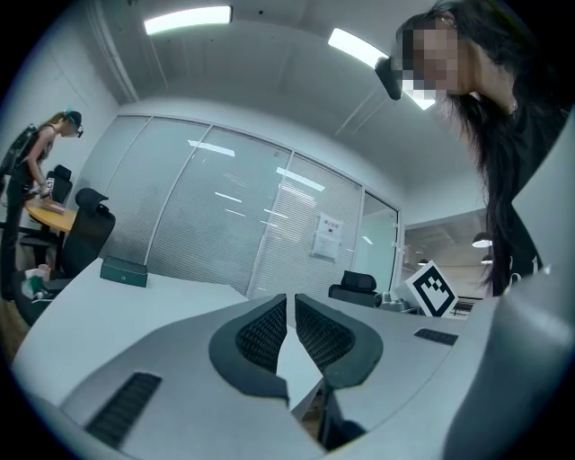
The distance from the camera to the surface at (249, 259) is 1.24 m.
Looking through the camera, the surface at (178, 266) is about 1.04 m away.
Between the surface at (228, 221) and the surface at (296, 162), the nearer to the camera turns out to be the surface at (228, 221).
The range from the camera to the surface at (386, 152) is 2.09 m.
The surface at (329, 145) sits 1.73 m from the camera.
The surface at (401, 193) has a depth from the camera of 2.07 m.
